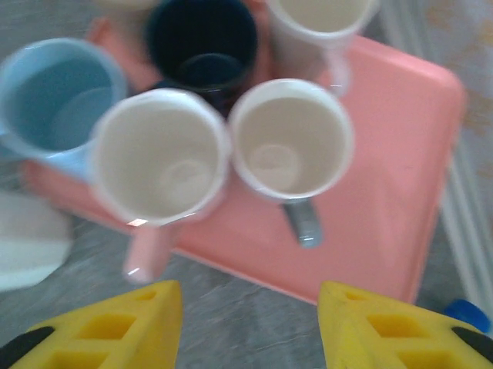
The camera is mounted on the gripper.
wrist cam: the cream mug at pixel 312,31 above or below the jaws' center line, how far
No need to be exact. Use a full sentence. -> The TCP, moving up or down in the tool frame to center on the cream mug at pixel 312,31, needs to go 8 cm up.
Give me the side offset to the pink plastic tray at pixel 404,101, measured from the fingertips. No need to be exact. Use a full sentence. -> Taken left-right from the claw, the pink plastic tray at pixel 404,101 is located 16 cm to the right.
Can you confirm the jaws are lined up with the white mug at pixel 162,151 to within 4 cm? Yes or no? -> No.
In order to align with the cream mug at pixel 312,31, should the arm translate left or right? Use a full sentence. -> From the hand's current position, the cream mug at pixel 312,31 is to the right.
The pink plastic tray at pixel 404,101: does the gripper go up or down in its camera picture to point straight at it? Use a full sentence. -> In image space, the end effector points at the pink plastic tray at pixel 404,101 after moving up.
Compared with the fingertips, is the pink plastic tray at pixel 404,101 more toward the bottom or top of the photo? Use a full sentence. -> The pink plastic tray at pixel 404,101 is closer to the top edge than the fingertips.
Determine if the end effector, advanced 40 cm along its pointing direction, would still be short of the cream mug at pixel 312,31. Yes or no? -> No.
